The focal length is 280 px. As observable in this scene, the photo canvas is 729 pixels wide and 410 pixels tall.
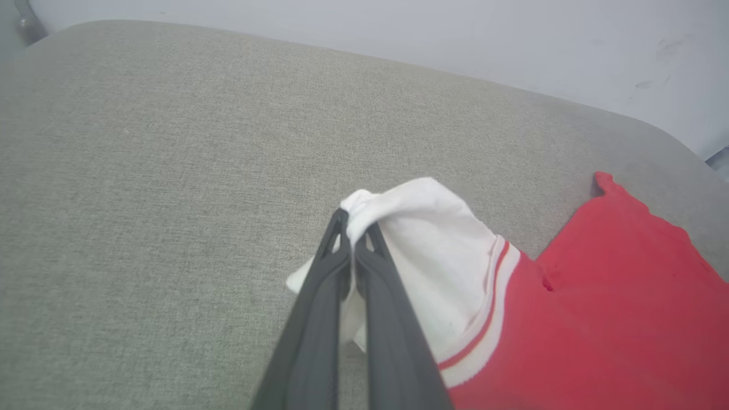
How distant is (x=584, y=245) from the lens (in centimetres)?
24.3

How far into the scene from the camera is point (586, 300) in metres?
0.21

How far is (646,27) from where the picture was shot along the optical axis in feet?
1.85

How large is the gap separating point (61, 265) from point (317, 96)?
0.811 ft

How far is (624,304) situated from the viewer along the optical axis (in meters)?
0.21

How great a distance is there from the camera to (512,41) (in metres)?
0.59

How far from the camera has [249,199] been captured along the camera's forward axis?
205 millimetres

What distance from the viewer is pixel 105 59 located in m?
0.29

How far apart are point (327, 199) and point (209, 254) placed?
8.9cm

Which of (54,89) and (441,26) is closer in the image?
(54,89)

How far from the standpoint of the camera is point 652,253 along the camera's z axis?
246 millimetres

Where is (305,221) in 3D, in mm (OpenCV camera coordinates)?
(-42, 20, 204)

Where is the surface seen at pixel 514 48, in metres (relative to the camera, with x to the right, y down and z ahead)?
(0.331, -0.321, 0.602)

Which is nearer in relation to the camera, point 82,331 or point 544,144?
point 82,331

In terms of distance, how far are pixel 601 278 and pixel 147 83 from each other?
44.9cm

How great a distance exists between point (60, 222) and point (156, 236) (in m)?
0.06

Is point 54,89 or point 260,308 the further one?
point 54,89
